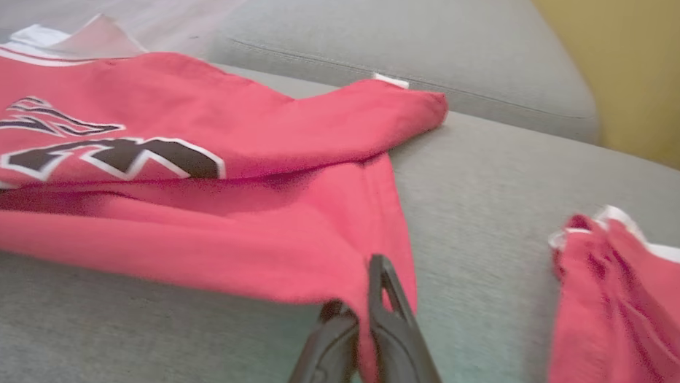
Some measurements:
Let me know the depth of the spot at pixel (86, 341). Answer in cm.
It's 12.9 centimeters away.
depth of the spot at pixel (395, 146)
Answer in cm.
24.9 centimeters from the camera.
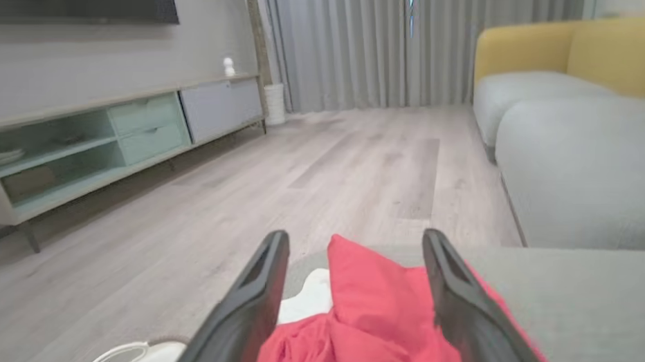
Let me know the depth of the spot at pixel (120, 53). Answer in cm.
It's 215.1 centimeters away.
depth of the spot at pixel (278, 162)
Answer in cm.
214.9 centimeters from the camera.
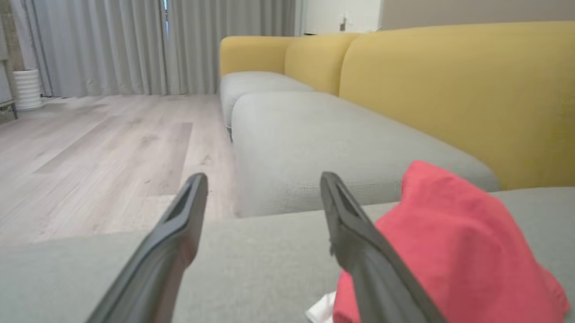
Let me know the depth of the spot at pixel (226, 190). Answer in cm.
It's 123.2 centimeters away.
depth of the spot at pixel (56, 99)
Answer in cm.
289.1 centimeters from the camera.
